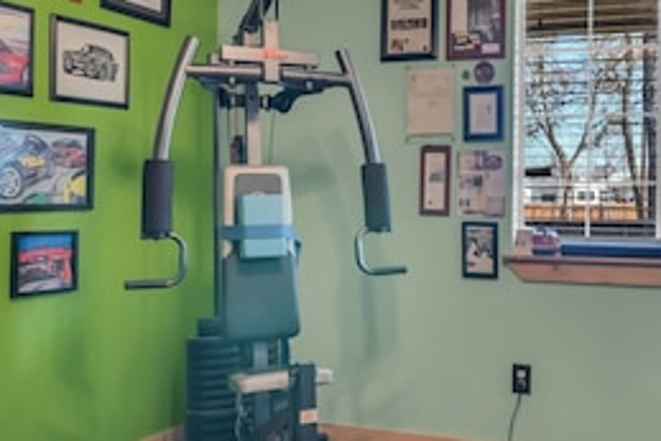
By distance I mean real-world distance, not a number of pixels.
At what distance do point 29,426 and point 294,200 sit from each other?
4.68ft

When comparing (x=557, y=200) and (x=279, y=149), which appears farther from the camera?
(x=279, y=149)

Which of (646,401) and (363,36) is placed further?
(363,36)

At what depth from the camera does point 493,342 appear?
136 inches

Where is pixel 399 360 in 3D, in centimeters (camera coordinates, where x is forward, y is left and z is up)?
(370, -33, -64)

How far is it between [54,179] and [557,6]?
213 centimetres

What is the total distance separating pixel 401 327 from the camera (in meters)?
3.69

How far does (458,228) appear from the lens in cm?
354

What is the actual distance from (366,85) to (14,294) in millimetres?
1658

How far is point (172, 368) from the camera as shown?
397cm

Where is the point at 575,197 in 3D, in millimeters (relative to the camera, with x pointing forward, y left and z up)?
(3302, -1042, 97)

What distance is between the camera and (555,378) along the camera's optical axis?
332 centimetres

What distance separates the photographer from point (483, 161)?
3461 mm

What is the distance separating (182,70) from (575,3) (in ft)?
5.38

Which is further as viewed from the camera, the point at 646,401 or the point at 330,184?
the point at 330,184

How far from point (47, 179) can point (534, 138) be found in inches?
75.8

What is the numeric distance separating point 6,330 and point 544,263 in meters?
2.04

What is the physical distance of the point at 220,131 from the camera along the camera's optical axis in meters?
4.12

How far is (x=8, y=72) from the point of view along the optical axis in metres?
3.19

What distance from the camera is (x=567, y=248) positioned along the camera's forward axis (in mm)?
3293

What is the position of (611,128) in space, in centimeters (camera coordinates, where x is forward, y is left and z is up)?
(321, -117, 38)
